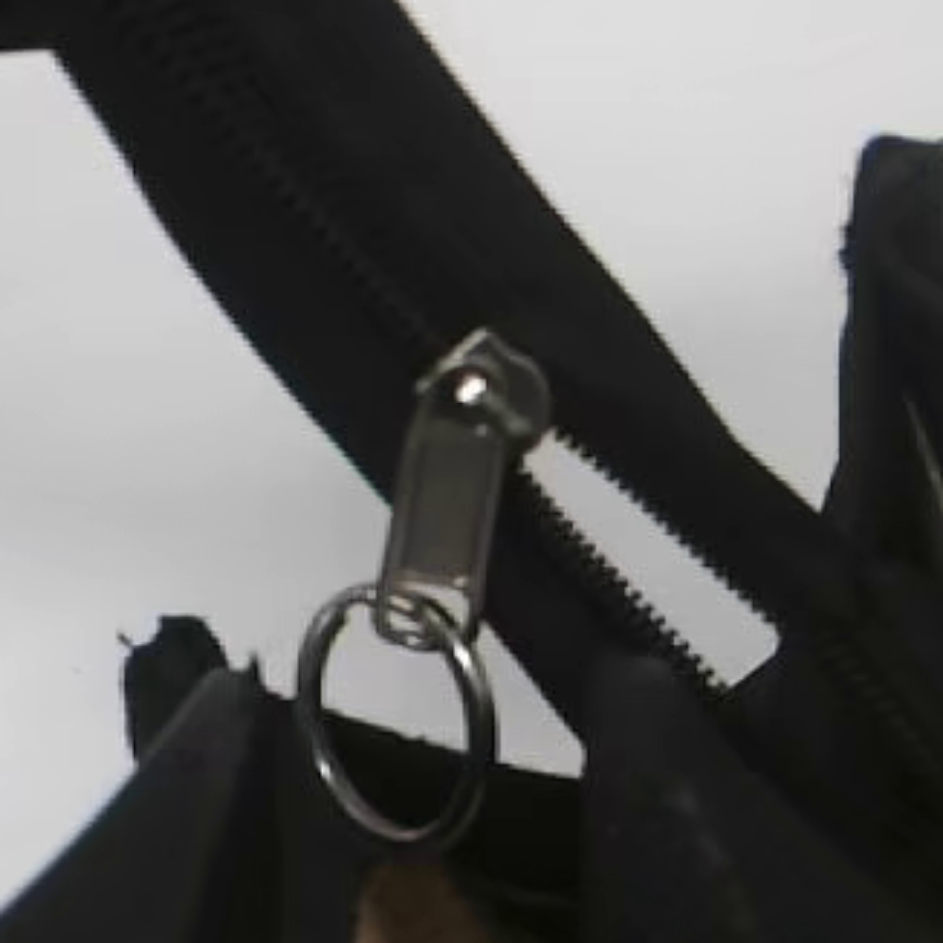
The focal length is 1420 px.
- to point at the silver zipper slider near (481, 417) how must the gripper move in left right and up down
- Right: 4 millimetres, up: 31 millimetres
- What's the remaining forward stroke to the silver zipper slider near (481, 417)?
- 7 millimetres
